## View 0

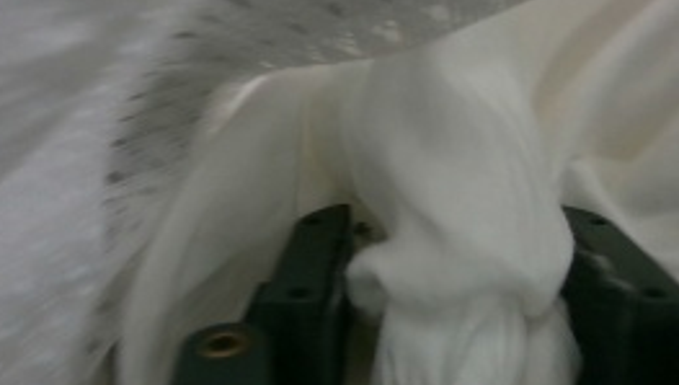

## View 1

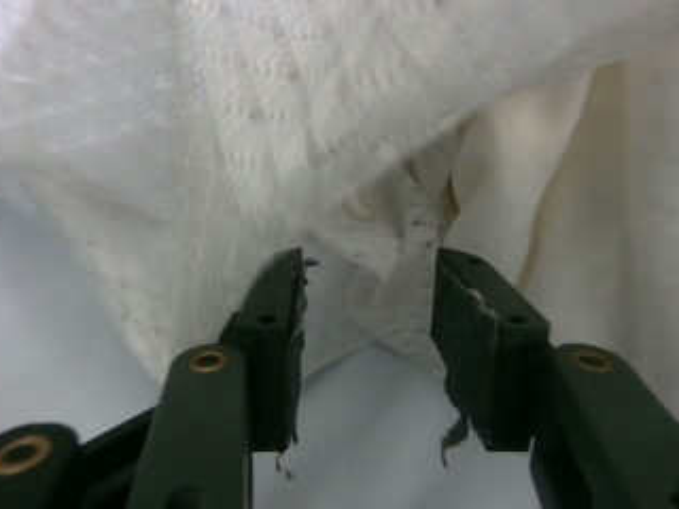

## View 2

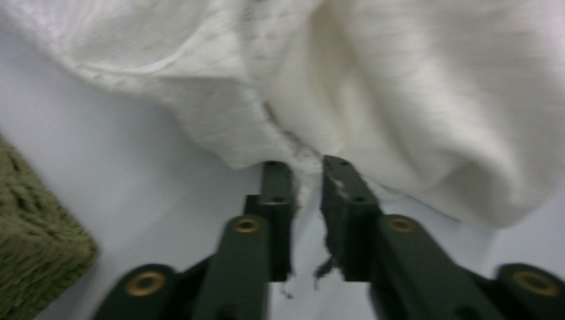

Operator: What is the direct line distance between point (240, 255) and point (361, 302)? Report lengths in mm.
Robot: 88 mm
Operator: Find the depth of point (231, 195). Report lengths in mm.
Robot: 143 mm
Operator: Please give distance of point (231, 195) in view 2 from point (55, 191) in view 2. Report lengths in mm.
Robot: 86 mm
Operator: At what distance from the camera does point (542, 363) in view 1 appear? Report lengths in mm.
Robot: 73 mm
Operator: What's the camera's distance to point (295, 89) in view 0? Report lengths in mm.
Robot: 102 mm
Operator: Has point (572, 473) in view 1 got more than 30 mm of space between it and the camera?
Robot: Yes
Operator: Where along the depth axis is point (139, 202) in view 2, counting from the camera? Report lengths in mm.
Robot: 141 mm
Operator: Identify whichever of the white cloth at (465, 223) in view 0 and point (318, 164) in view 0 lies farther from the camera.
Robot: Point (318, 164) in view 0
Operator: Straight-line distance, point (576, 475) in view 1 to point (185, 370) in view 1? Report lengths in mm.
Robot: 56 mm
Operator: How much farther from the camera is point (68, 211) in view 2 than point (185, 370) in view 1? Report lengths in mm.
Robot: 68 mm
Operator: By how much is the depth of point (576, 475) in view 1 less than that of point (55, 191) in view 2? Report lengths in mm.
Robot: 78 mm
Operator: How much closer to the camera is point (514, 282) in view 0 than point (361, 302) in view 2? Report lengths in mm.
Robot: 47 mm
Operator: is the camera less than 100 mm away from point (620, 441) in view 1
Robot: Yes
